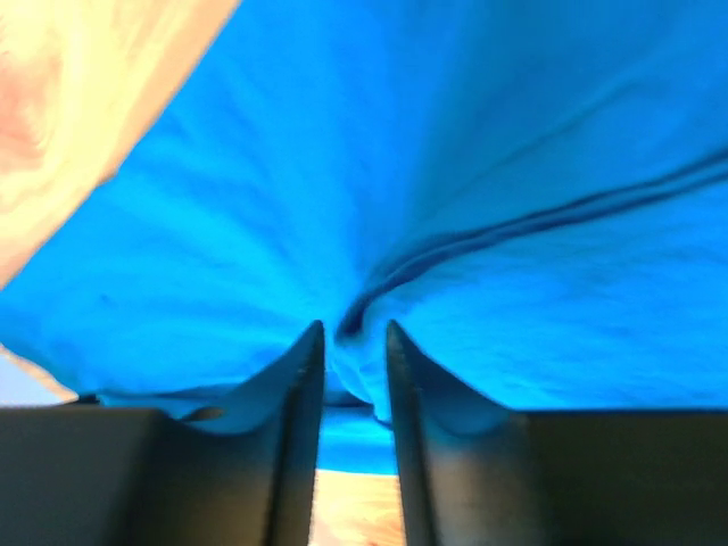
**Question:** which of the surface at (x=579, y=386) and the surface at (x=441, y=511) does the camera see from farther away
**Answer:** the surface at (x=579, y=386)

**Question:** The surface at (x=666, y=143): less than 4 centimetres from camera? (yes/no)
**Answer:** no

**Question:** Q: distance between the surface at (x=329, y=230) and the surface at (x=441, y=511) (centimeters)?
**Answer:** approx. 10.6 centimetres

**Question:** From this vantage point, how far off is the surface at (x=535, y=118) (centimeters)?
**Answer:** approx. 10.4 centimetres

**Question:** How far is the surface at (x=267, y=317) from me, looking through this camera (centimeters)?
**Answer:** approx. 21.6 centimetres

